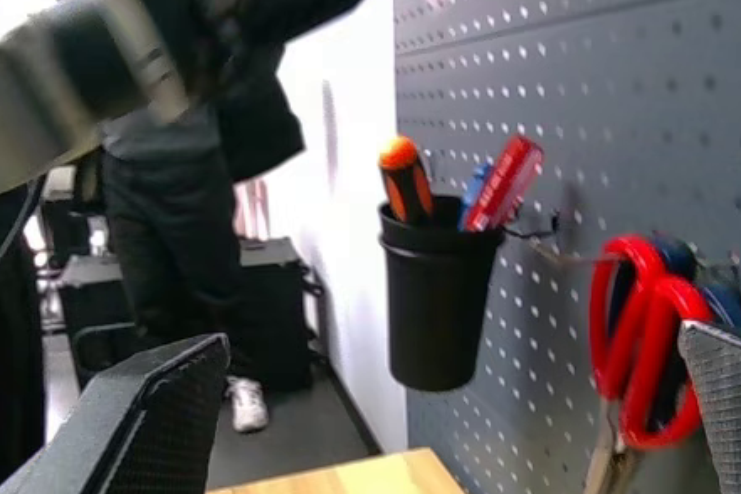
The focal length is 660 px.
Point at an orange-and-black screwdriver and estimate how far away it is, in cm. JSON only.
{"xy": [400, 178], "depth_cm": 38.2}
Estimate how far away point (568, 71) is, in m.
0.38
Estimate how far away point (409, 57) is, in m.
0.64
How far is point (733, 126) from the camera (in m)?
0.28
